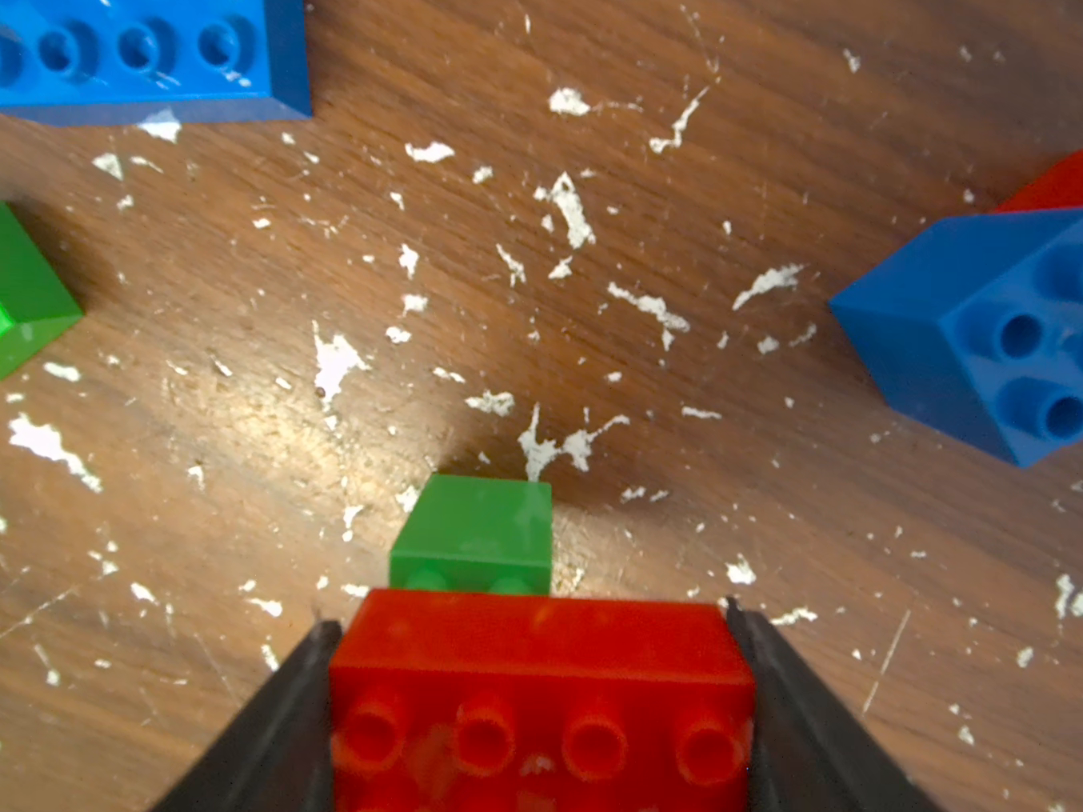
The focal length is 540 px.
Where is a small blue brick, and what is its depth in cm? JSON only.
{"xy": [1005, 327], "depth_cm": 8.9}
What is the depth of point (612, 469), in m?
0.138
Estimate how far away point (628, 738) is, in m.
0.074
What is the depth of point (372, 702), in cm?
7.3
